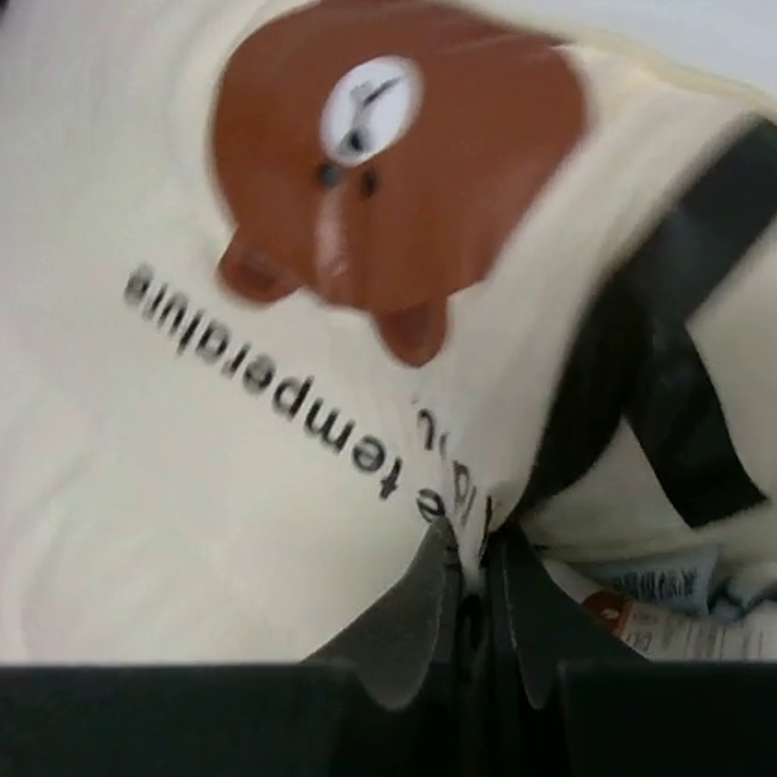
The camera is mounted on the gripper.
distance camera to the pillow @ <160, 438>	0.259 m.
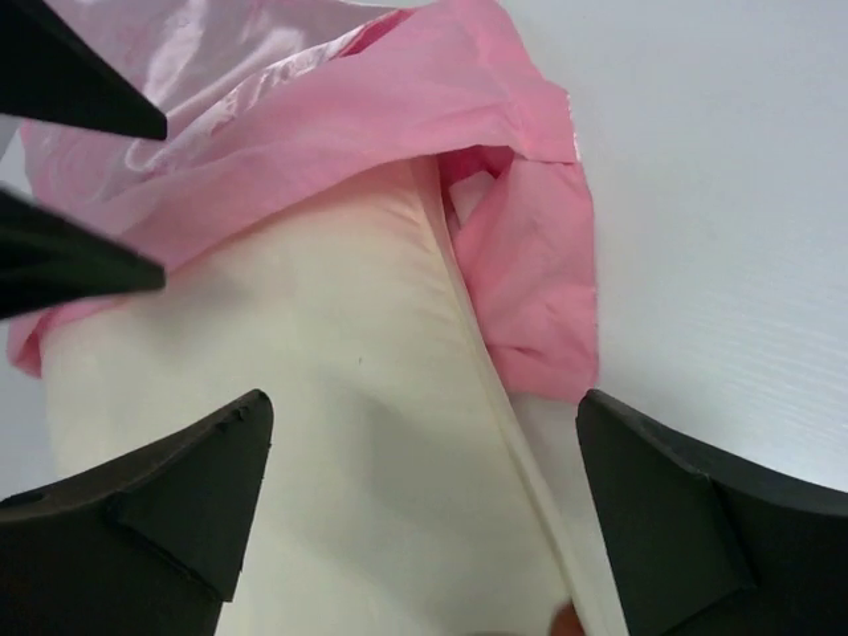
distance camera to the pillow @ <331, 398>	0.236 m.
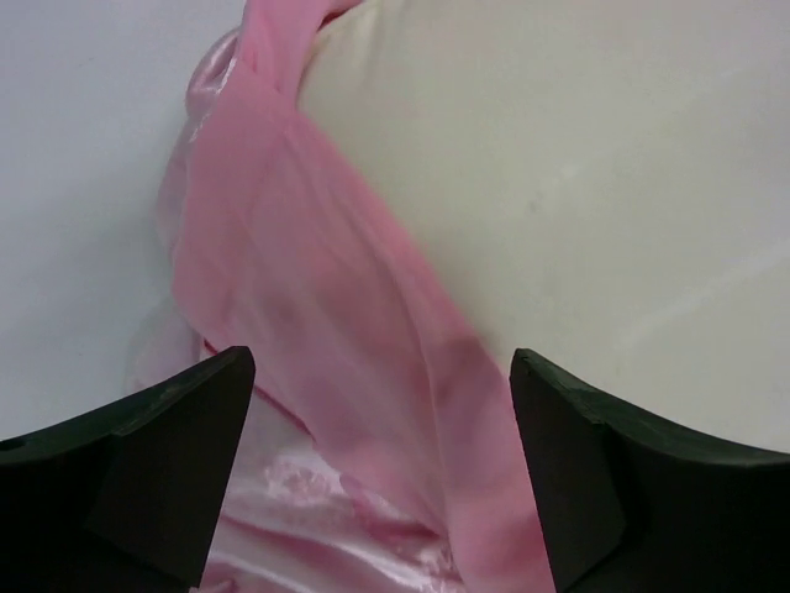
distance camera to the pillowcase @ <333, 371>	0.187 m.
